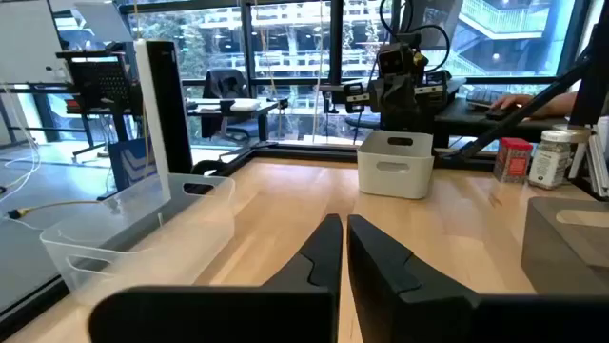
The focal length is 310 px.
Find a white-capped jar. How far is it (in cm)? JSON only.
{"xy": [550, 160], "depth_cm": 56.4}
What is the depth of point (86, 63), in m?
2.119
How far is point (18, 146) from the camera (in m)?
4.004
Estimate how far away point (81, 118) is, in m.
3.831
